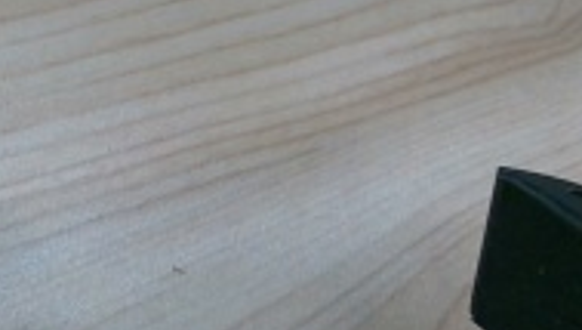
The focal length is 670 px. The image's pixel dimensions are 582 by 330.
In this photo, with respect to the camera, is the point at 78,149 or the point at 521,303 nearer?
the point at 521,303

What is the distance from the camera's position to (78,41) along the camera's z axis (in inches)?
5.44

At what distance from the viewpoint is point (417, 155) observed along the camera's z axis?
0.137m

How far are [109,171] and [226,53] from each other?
3.8 centimetres

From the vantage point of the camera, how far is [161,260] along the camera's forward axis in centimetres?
11.4

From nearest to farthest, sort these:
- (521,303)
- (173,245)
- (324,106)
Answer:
(521,303) < (173,245) < (324,106)

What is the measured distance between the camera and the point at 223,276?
11.5 cm

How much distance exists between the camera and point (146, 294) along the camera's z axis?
110 mm

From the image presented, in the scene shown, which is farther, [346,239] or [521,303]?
[346,239]

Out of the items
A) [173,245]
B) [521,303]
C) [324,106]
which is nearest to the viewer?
[521,303]

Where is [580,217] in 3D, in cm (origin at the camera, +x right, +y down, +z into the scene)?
(3.4, 0.7, 8.8)

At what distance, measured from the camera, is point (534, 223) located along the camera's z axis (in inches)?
3.68

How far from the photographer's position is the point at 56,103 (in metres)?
0.129

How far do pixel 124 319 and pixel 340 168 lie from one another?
0.050m

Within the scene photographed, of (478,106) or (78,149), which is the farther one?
(478,106)

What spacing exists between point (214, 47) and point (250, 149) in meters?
0.027

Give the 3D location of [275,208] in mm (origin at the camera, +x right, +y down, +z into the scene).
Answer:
(-3, 8, 124)

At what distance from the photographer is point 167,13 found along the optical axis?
147mm

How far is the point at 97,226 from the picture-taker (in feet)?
0.378

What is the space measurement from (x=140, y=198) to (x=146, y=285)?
0.67 inches

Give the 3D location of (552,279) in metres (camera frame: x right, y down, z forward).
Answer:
(0.032, 0.014, 0.090)

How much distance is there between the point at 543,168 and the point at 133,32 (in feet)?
0.283
